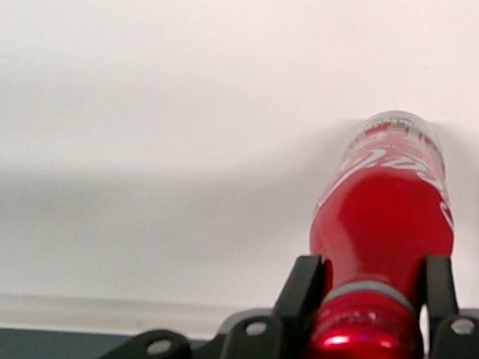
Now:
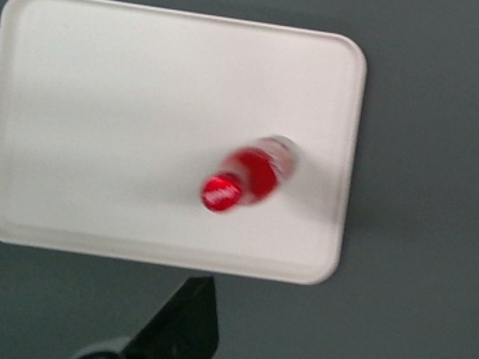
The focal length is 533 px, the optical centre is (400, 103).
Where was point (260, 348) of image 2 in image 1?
out of view
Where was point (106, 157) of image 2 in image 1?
[110, 173]
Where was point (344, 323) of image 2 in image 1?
out of view
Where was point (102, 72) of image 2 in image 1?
[81, 29]
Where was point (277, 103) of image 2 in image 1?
[386, 51]
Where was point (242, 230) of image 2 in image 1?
hidden
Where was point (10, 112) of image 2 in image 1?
out of view
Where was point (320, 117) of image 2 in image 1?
[463, 67]
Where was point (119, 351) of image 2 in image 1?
on the gripper
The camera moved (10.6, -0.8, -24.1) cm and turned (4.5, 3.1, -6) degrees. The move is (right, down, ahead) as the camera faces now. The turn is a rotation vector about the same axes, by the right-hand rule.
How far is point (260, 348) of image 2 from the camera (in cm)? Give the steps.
Match in image 1: out of view, so can't triangulate
Estimated depth ≈ 57.4 cm
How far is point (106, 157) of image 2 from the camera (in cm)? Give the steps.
Match in image 1: (110, 173)
Lens distortion: small
With the camera's turn undone = (110, 173) rotated by (-4.5, -3.1, 6) degrees = (60, 185)
Disparity in x = 60 - 106 = -46 px
Pixels from centre = 60 - 400 = -340 px
Depth = (focal length · move right - pixels from centre · move ahead) / disparity = (533 · 10.6 - (-340) · (-24.1)) / (-46) = (5649.8 - 8194) / (-46) = -2544.2 / (-46) = 55.3 cm
